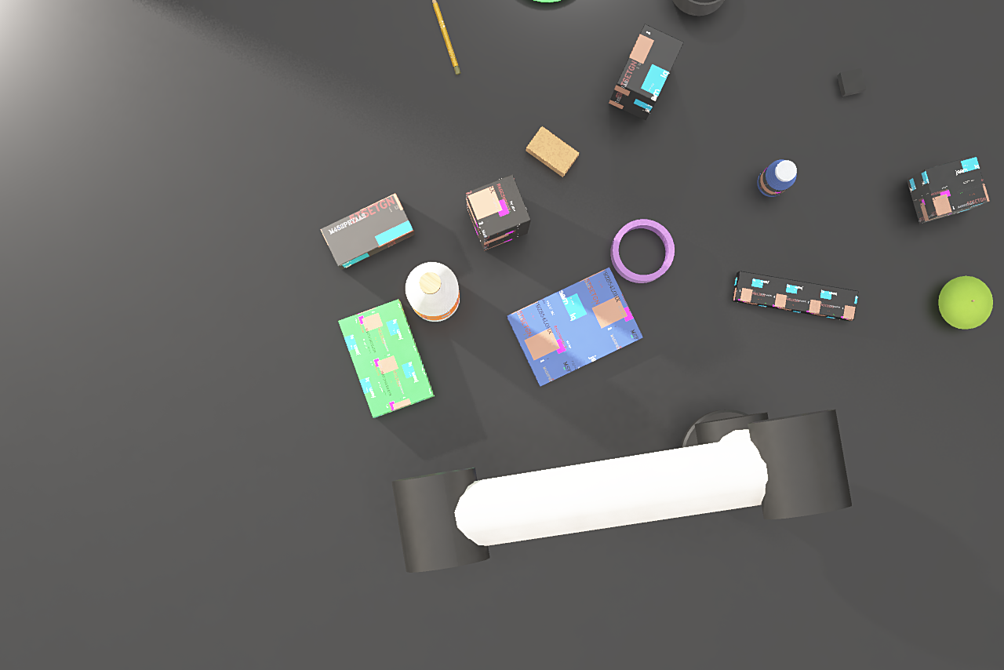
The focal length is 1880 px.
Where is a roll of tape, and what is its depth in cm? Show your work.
Pixel: (660, 233)
Opposite edges: (619, 274), (665, 228)
Apparent span = sqrt((665 - 619)**2 + (274 - 228)**2) = 65 px
True span ~ 9.8 cm
Distance = focal length * true span / apparent span = 1880 * 9.8 / 65 = 283.4 cm
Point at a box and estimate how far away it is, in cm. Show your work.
Pixel: (552, 151)
Opposite edges: (533, 138), (571, 165)
Apparent span = sqrt((571 - 533)**2 + (165 - 138)**2) = 47 px
True span ~ 7.0 cm
Distance = focal length * true span / apparent span = 1880 * 7.0 / 47 = 280.0 cm
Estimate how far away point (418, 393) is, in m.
2.810
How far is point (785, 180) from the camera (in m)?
2.753
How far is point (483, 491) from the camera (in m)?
2.345
